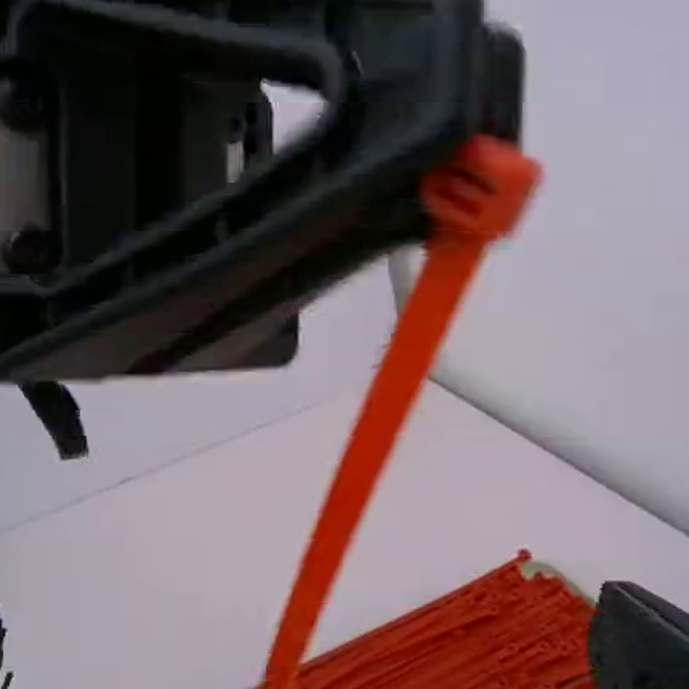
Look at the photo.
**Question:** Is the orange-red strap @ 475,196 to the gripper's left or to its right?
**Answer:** right

